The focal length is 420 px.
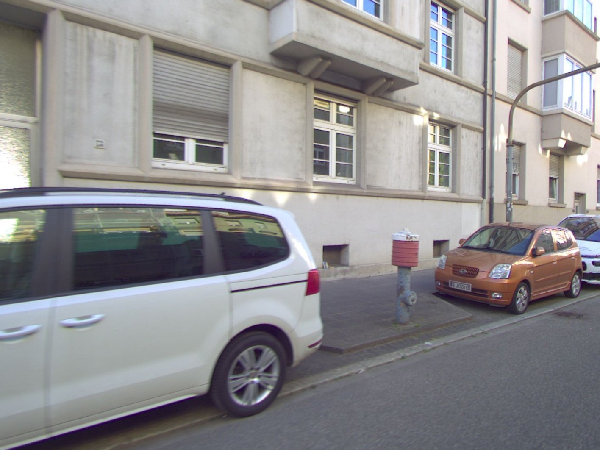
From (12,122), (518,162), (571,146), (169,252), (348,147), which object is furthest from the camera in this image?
(571,146)

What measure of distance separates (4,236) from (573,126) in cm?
1762

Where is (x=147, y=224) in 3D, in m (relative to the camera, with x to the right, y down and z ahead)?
(-1.05, 0.00, 3.02)

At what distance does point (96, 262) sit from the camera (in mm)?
2788

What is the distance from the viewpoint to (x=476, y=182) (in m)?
12.4

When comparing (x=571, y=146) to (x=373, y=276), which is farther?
(x=571, y=146)

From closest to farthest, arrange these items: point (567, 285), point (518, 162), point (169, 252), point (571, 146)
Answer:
point (169, 252) → point (567, 285) → point (518, 162) → point (571, 146)

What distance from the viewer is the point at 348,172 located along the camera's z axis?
9955 millimetres

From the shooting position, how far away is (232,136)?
7.61 m

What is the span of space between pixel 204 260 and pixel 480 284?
5.33 m

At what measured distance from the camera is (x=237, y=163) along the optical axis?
763 centimetres

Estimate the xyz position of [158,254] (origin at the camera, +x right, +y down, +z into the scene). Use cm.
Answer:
(-98, 19, 302)

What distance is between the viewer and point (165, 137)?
7.13m

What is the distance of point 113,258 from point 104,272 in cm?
10

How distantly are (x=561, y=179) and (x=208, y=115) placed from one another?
1533cm

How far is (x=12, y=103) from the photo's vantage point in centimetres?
626

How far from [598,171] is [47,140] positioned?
21.5m

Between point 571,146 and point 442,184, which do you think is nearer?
point 442,184

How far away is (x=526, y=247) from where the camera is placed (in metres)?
7.20

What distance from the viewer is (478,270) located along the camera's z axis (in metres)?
6.96

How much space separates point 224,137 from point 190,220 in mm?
4653

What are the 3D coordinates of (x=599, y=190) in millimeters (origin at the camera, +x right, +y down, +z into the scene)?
(14084, -1557, 18679)

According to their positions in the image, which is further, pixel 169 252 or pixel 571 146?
pixel 571 146
